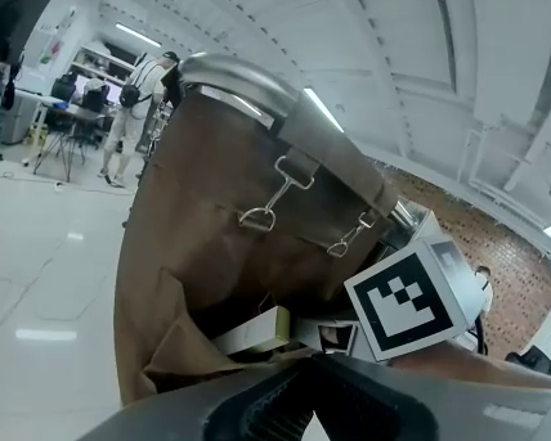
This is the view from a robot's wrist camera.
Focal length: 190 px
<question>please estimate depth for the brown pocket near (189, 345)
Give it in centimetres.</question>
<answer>15.1 centimetres.</answer>
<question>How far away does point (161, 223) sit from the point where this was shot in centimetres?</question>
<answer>14.9 centimetres.</answer>
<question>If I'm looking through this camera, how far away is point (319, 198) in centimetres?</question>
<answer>16.5 centimetres.</answer>
